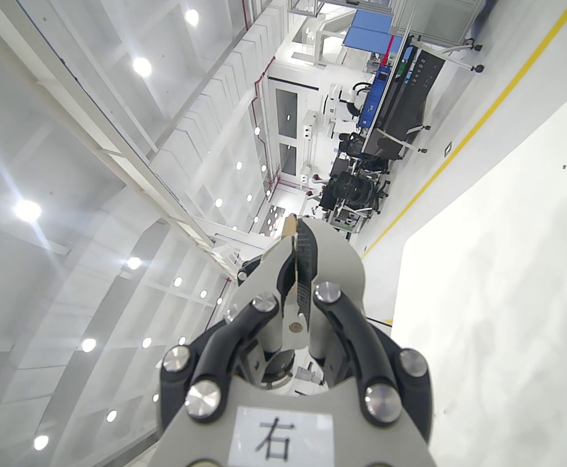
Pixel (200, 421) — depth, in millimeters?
63 mm

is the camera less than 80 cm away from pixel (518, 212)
Yes

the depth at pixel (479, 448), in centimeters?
24.9 cm

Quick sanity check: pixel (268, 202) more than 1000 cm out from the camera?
No

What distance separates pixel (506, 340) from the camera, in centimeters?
27.2 cm

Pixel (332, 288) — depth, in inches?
4.0 in

